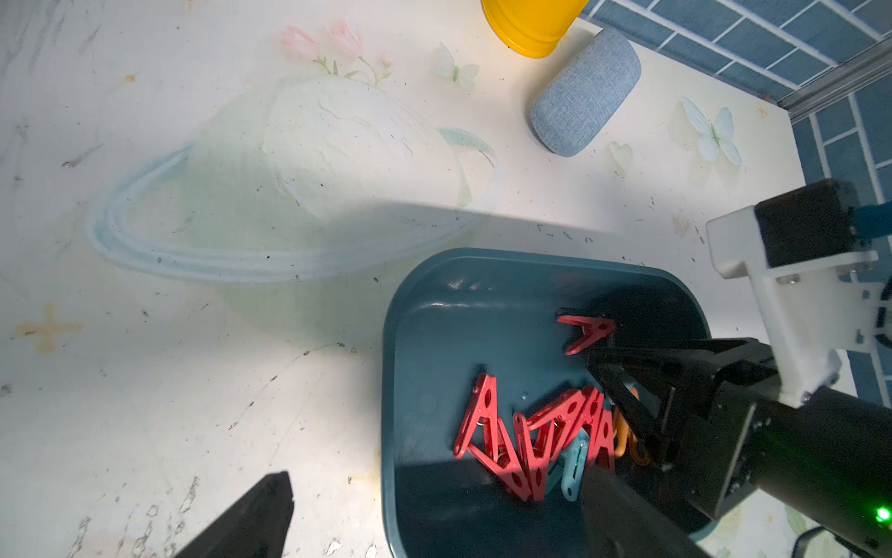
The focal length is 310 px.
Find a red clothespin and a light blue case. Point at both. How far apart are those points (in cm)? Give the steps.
Red clothespin: pixel (599, 328), depth: about 26.5 cm
Light blue case: pixel (583, 96), depth: about 27.4 cm
Difference across the image: about 19.0 cm
Depth difference = 27.4 - 26.5 = 0.9 cm
Total distance = sqrt(difference across the image^2 + depth difference^2) = sqrt(19.0^2 + 0.9^2) = 19.0 cm
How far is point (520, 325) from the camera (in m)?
0.250
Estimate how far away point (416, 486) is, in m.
0.203
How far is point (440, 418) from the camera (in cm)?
21.6
